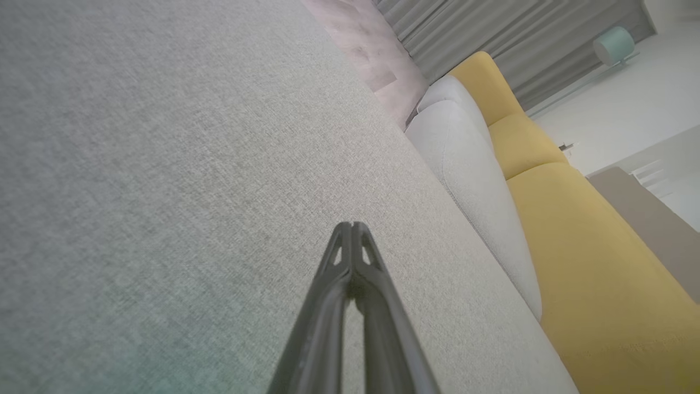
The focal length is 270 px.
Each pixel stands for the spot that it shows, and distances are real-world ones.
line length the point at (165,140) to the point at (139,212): 1.5 inches
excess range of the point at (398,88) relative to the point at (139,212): 77.5 inches
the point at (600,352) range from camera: 25.3 inches
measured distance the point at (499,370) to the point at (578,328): 26.4 inches
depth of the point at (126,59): 5.1 inches
